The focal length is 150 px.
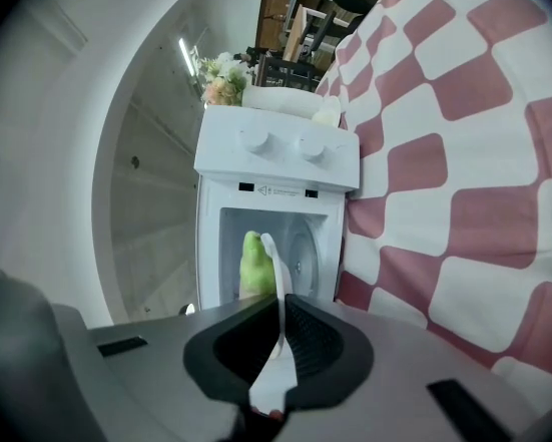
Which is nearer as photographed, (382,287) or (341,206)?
(382,287)

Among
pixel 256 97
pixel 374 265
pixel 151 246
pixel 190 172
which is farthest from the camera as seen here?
pixel 190 172

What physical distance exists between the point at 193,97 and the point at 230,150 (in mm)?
5601

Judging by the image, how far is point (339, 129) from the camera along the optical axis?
0.684 ft

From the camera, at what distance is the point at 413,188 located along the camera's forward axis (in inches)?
5.48

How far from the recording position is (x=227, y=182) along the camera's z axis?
0.704 feet

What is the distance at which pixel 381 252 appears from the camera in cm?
18.3

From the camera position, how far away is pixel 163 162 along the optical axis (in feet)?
10.333

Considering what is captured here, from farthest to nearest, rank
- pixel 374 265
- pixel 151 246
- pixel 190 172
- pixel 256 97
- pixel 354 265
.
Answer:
pixel 190 172 > pixel 151 246 > pixel 256 97 > pixel 354 265 > pixel 374 265

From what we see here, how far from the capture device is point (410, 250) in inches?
5.47

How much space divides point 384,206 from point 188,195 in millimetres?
5383

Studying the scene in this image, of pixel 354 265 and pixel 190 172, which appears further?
pixel 190 172

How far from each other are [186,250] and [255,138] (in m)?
5.345

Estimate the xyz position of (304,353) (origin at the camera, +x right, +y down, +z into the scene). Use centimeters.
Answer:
(1.7, 8.6, 7.8)

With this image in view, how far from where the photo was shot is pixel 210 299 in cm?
21.8

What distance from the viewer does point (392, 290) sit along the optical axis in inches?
6.11

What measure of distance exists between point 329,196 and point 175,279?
195.68 inches

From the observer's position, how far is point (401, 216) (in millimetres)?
156

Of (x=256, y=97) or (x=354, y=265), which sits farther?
(x=256, y=97)

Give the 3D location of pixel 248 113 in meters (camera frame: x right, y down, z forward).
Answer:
(-0.038, -0.146, 0.182)

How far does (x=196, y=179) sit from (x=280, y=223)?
5460 millimetres

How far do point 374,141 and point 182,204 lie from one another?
5084 mm

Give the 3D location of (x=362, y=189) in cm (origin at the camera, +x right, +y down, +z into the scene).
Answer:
(14.6, -5.4, 23.3)
